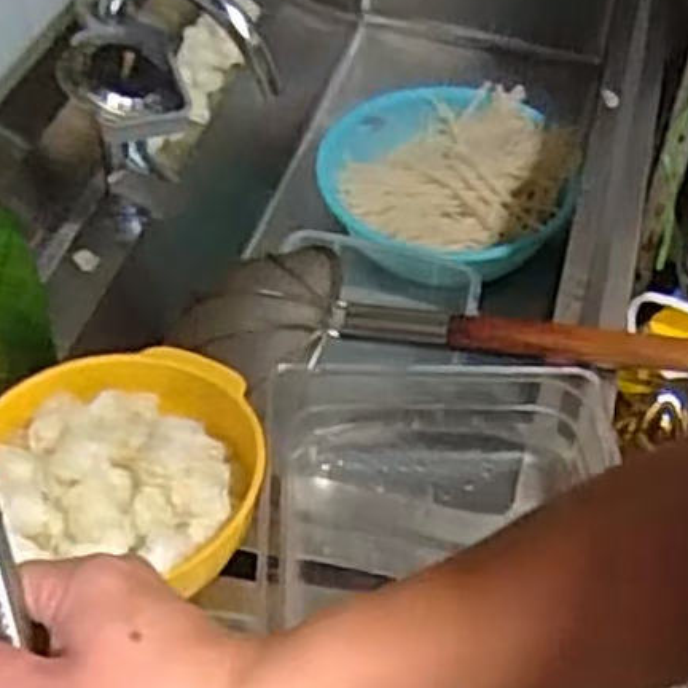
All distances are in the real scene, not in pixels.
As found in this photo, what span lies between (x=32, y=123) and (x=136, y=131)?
0.632 feet

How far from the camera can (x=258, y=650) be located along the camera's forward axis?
0.464 metres

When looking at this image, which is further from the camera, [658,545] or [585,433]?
[585,433]

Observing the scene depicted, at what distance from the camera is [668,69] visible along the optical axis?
131.7 cm

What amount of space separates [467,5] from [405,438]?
118.7 cm

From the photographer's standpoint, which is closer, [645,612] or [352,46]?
[645,612]

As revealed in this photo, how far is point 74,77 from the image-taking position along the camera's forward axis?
2.896ft

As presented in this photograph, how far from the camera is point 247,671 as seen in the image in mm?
459

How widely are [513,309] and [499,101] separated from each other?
0.306 meters

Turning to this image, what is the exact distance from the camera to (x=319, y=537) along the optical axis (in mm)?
824

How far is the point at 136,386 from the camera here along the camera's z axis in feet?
2.763

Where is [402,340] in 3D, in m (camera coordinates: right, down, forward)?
(0.054, -0.004, 0.989)

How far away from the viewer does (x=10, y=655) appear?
460 mm

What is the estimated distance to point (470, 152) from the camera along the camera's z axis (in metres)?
1.483

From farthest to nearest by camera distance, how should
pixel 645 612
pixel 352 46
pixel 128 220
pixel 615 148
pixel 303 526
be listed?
pixel 352 46, pixel 615 148, pixel 128 220, pixel 303 526, pixel 645 612

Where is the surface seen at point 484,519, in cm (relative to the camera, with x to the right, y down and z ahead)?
(11.3, 14.1, 85.7)

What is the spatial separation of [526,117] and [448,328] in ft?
2.025

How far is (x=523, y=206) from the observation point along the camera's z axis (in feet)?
4.605

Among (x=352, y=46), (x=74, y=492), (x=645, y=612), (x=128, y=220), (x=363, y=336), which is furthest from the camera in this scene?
(x=352, y=46)

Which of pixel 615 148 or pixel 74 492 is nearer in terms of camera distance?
pixel 74 492

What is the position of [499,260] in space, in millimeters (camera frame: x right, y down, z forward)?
(193, -104, 1320)

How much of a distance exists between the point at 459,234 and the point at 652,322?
0.299 metres

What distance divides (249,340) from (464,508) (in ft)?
0.951
